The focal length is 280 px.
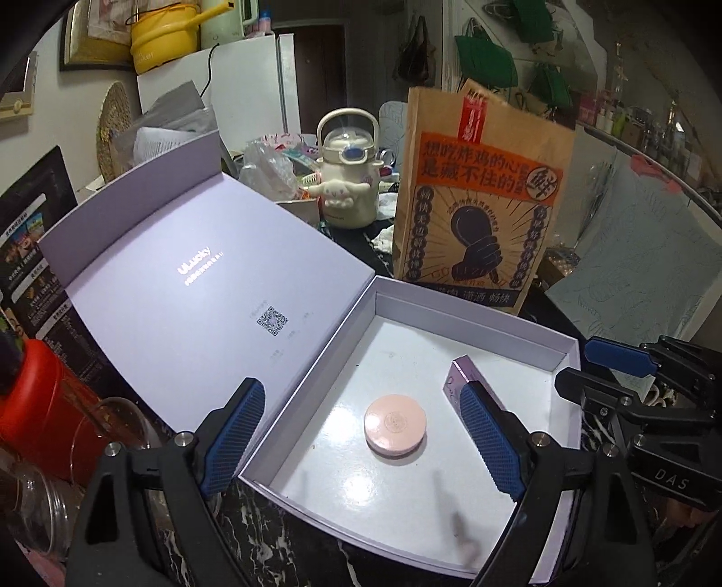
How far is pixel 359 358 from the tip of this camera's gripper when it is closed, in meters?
0.14

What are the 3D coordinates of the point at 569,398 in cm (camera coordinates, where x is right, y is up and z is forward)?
(11.8, -5.2, 11.7)

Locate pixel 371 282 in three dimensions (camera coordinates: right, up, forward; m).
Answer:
(0.011, 0.023, 0.269)

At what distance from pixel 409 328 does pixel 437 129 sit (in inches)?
7.86

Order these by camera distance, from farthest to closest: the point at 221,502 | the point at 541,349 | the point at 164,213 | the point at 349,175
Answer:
1. the point at 349,175
2. the point at 541,349
3. the point at 164,213
4. the point at 221,502

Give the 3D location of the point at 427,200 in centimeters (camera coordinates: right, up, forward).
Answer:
(5.7, 8.9, 21.7)

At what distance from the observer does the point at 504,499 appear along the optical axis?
0.16 meters

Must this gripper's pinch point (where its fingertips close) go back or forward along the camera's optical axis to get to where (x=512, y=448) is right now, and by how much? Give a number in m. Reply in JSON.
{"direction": "back", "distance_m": 0.064}

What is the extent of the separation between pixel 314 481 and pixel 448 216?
0.25 m

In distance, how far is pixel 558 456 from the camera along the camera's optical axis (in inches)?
2.27

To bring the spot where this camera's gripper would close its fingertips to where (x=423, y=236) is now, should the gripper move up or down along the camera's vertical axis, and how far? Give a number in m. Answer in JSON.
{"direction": "up", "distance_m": 0.097}

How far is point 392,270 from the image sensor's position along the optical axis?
1.218 feet

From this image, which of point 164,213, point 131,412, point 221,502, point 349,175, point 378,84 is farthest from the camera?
point 378,84

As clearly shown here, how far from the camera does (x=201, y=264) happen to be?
0.20 m

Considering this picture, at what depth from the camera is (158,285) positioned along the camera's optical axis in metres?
0.18

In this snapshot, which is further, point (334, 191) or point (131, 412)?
point (334, 191)

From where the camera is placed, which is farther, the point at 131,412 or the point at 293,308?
the point at 293,308

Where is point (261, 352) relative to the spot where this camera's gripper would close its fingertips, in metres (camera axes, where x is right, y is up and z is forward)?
(-0.071, 0.001, 0.060)

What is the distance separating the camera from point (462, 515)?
16.0 cm

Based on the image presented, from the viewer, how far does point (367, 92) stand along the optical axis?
2.40 metres

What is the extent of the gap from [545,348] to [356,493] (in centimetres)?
22.1

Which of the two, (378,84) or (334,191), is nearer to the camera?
(334,191)

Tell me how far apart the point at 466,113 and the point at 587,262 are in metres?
0.70

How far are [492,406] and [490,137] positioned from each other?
19.6 centimetres

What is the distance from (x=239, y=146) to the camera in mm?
702

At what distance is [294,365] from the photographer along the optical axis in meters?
0.20

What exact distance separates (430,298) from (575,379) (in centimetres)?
16.5
